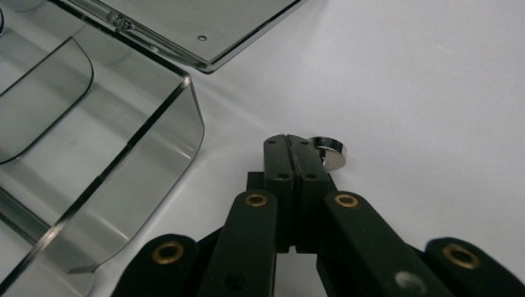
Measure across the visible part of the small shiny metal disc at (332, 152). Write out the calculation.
True span ≈ 1.2 cm
Opposite edges: (324, 137), (340, 167)
Span in the image = √((340 - 324)² + (167 - 137)²) = 34 px
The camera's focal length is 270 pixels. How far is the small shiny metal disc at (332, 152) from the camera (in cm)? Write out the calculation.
Depth = focal length × true span / span in the image = 270 × 1.2 / 34 = 9.5 cm
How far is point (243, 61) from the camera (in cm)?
13.3
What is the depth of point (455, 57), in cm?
14.1
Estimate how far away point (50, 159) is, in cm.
11.0
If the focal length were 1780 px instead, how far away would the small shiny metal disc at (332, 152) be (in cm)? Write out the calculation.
Depth = focal length × true span / span in the image = 1780 × 1.2 / 34 = 62.8 cm
